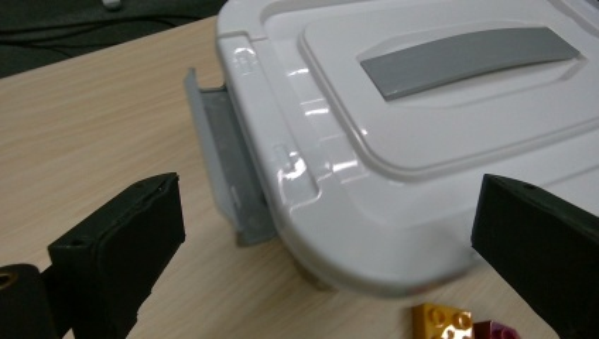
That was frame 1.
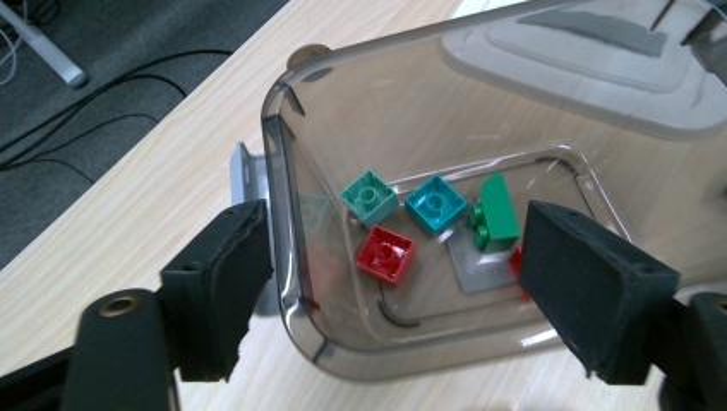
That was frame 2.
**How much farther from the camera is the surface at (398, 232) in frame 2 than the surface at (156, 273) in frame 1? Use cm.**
21.6

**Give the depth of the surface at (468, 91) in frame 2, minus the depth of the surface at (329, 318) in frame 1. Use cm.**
3.3

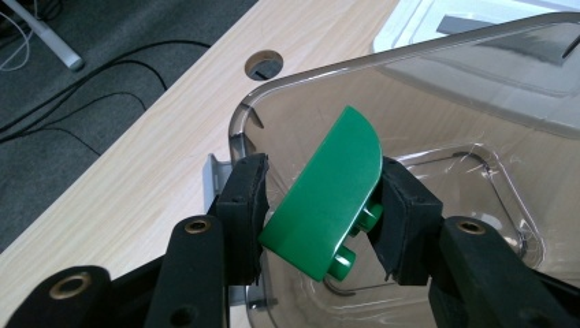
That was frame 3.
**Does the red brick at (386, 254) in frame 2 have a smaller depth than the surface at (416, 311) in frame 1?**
Nope.

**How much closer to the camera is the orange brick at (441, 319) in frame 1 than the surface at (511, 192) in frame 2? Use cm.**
9.8

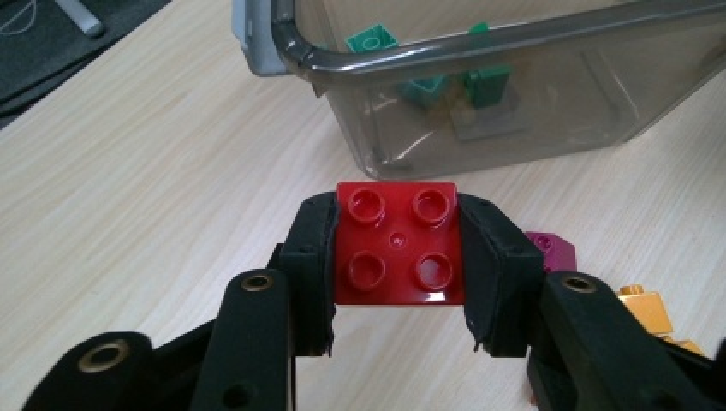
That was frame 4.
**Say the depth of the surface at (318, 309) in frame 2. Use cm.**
15.6

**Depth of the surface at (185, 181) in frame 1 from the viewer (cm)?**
25.0

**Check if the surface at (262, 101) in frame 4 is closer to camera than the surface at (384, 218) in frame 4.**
Nope.

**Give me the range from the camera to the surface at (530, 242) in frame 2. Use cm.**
9.9

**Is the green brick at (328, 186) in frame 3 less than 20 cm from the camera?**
Yep.

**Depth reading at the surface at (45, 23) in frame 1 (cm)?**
127.9

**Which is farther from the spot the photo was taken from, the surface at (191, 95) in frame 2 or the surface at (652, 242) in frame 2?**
surface at (191, 95) in frame 2

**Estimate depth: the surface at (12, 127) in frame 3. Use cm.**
128.5

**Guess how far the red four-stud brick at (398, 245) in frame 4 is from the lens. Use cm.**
10.1

